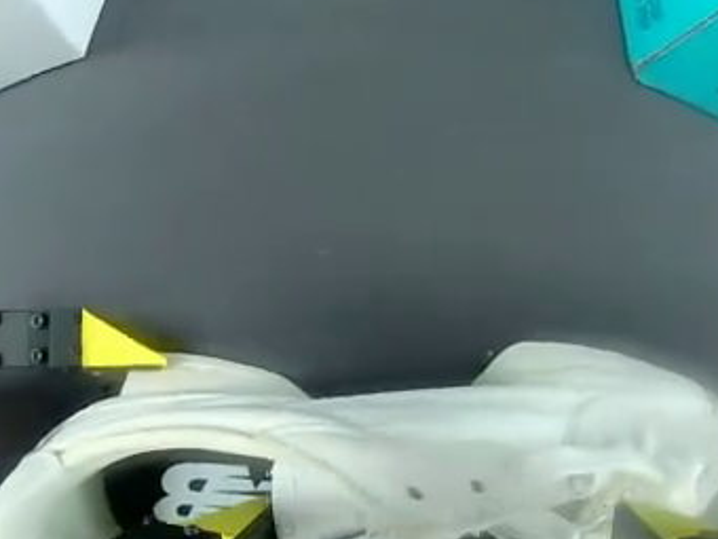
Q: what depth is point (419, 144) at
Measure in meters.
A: Maybe 0.197 meters.
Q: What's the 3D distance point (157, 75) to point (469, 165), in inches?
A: Around 6.4 inches, point to point.
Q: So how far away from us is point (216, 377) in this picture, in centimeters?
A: Close to 17.3 centimeters.
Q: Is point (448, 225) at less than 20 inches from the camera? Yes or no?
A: yes
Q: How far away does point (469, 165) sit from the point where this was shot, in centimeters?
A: Somewhere near 19.7 centimeters.
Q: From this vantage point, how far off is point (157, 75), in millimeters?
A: Its depth is about 195 millimeters.
